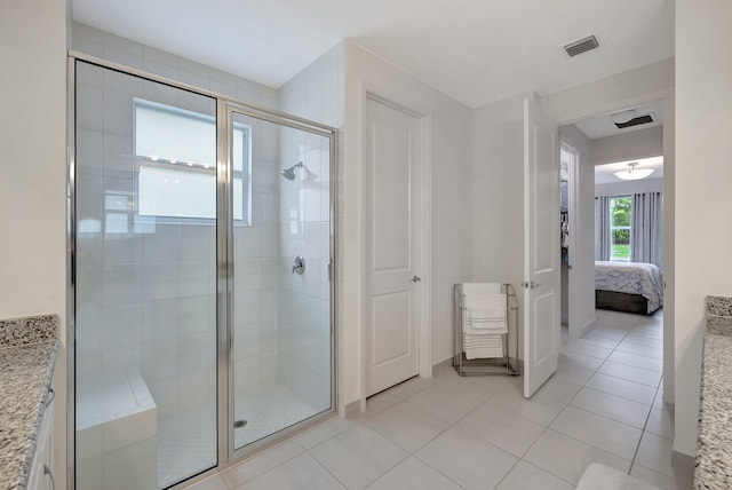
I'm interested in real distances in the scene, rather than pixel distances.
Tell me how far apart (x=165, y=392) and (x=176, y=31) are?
2.33 meters

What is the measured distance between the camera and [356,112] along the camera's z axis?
2273mm

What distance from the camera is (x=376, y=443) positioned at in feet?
6.36

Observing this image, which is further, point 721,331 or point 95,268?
point 95,268

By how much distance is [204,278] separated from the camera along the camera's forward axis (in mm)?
2029

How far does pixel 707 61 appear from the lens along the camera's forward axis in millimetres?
1583

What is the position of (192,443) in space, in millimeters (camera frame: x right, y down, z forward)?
(-1019, 1167, 1893)

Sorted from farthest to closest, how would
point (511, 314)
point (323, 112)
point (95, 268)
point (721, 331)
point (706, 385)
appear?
point (511, 314)
point (323, 112)
point (95, 268)
point (721, 331)
point (706, 385)

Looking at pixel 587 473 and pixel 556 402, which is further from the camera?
pixel 556 402

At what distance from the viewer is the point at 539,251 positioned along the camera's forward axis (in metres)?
2.64

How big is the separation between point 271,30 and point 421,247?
6.36 ft

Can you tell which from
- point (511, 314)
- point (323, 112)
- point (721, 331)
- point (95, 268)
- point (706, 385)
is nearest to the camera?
point (706, 385)

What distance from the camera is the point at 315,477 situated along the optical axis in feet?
5.46

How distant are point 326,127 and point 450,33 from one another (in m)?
1.02

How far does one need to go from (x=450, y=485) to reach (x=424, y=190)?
2074 mm

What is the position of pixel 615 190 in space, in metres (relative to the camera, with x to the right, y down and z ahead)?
(5.85, -1.27, 7.54)

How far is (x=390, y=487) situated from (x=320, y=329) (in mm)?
1075

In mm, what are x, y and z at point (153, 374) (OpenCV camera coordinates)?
(-1352, 828, 2051)

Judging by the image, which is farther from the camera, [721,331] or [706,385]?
[721,331]

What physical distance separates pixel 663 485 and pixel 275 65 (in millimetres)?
3510

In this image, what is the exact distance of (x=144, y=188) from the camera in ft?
6.41

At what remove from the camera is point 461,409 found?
2.32 meters

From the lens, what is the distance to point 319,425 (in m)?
2.15
